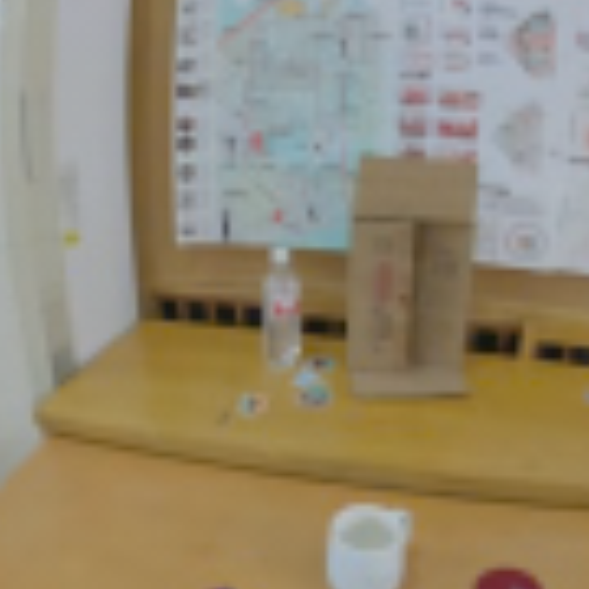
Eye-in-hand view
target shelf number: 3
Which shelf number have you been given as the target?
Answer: The target shelf number is 3.
What is the depth value of the surface at (382, 291)? No need to be exact.
Answer: 40 inches
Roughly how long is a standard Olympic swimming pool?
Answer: A standard Olympic swimming pool is 50 metres long.
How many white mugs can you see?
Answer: I can see one white mug.
When you look at this picture and think about how far things are from the camera, which would you say is nearer, the brown cardboard box at (415, 284) or the white cup at (369, 553)?
Answer: The white cup
Along the viewing direction, how far away is the surface at (369, 369)? No need to be exact.
Answer: 42 inches
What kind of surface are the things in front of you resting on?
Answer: Light brown wooden surfaces
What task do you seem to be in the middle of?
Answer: It isn't clear from this view, but I may be about to handle one of the items on the wooden surfaces.
